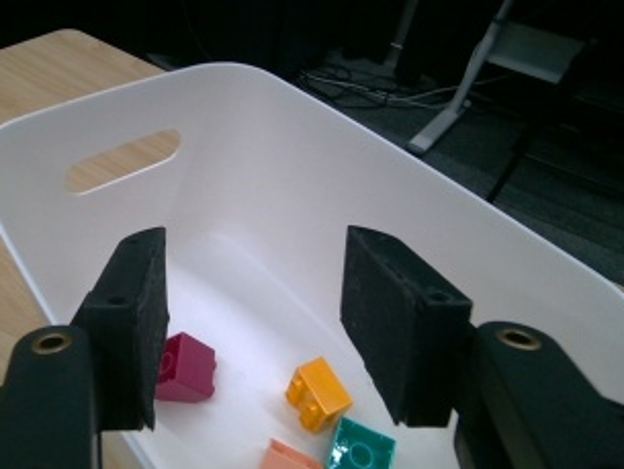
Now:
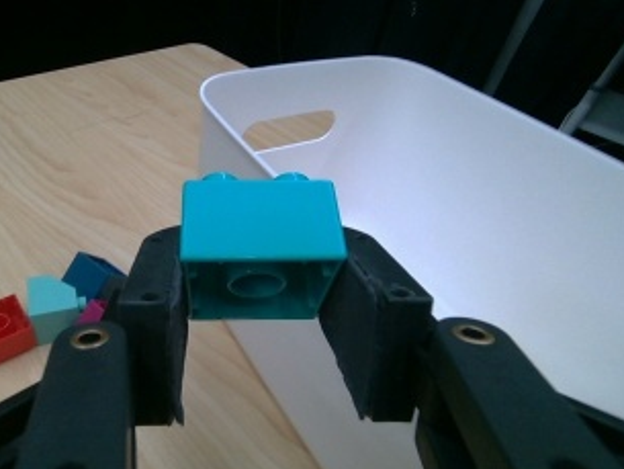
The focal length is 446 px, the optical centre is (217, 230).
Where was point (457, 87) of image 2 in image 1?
[298, 95]
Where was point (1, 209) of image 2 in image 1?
out of view
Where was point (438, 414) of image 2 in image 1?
on the gripper
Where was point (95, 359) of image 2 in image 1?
on the gripper
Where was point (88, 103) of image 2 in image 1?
out of view
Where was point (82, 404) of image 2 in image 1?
on the gripper
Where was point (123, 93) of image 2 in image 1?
out of view
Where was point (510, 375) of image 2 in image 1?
on the gripper
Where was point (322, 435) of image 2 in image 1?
out of view
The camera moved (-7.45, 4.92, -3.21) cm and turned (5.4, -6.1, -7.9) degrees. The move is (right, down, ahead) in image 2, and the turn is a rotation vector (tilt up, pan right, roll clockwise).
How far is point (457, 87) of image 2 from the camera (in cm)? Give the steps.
Match in image 1: (298, 95)
Lens distortion: small
Corrected for the turn = (298, 95) rotated by (-5.4, 6.1, 7.9) degrees = (361, 152)
Disparity in x = 361 - 457 = -96 px
Pixels from centre = 361 - 217 = 144 px
Depth = (focal length * move right - pixels from centre * move ahead) / disparity = (446 * (-7.45) - 144 * (-3.21)) / (-96) = (-3322.7 - (-462.24)) / (-96) = -2860.46 / (-96) = 29.8 cm
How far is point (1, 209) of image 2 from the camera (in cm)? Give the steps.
Match in image 1: out of view, so can't triangulate
Depth by eye: about 37.5 cm
